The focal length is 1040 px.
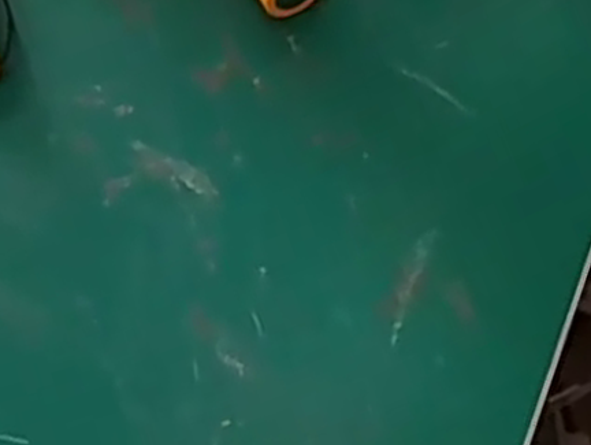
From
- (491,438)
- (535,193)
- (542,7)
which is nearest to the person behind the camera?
(491,438)

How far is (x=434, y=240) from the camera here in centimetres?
31.9

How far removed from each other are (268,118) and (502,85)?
7.8 cm

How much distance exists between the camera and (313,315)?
1.017 ft

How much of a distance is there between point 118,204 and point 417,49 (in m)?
0.112

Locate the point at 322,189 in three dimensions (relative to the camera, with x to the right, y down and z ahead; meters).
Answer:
(0.008, -0.010, 0.328)

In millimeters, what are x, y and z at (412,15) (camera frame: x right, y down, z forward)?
(40, -71, 356)

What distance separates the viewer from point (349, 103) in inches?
13.43

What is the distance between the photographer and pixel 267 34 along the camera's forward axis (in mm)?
354

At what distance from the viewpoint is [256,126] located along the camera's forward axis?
33.9 cm

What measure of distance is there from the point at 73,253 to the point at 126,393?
4.8cm

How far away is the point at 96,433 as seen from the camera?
297 mm

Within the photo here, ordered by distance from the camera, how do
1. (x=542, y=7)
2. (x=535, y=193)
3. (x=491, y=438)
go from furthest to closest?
(x=542, y=7) → (x=535, y=193) → (x=491, y=438)

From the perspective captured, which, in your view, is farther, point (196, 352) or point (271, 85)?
point (271, 85)

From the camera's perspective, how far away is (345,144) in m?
0.335

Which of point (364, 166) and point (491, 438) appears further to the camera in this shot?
point (364, 166)

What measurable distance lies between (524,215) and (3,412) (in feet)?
0.543

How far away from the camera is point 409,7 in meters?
0.357

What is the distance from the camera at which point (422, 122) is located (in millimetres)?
337

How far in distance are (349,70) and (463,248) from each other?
7.3 centimetres

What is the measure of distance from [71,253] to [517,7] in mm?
172

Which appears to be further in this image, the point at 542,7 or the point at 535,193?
the point at 542,7

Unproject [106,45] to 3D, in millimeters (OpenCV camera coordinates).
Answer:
(-65, -60, 355)
